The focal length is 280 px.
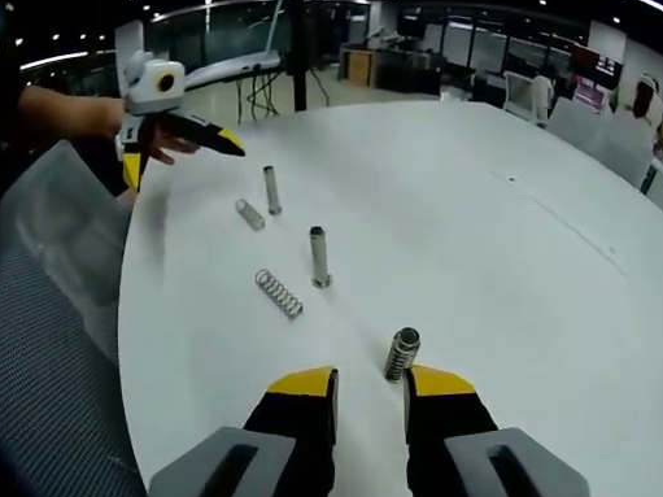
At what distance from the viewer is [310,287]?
0.236 meters

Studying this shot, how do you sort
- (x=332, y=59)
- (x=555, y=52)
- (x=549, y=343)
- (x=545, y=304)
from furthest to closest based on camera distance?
(x=332, y=59), (x=555, y=52), (x=545, y=304), (x=549, y=343)

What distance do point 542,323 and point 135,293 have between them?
1.311ft

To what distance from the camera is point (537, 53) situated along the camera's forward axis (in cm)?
284.4

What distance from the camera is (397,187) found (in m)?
0.360

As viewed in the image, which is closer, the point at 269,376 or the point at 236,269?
the point at 269,376

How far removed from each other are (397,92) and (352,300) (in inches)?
207.04

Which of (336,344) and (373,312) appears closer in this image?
(336,344)

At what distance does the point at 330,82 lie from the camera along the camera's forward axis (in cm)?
480.9

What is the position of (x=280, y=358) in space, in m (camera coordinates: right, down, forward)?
(-0.038, 0.080, 0.187)

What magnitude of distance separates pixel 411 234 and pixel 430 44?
235.66 inches

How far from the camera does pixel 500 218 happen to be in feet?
1.002

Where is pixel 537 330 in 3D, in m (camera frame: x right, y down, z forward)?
(0.180, 0.073, 0.184)

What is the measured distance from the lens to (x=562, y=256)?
0.821 feet

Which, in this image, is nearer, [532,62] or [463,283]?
[463,283]

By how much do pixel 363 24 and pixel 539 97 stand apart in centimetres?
458.6

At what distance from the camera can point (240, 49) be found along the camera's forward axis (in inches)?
154.16

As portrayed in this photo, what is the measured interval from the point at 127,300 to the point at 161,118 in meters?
0.219

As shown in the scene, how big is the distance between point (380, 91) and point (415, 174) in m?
4.913

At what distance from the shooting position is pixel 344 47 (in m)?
4.325

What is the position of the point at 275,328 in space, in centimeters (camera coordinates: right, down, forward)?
(-4.5, 6.2, 20.6)

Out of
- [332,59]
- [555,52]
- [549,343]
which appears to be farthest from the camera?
[332,59]

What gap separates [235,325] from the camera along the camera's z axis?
20.8cm
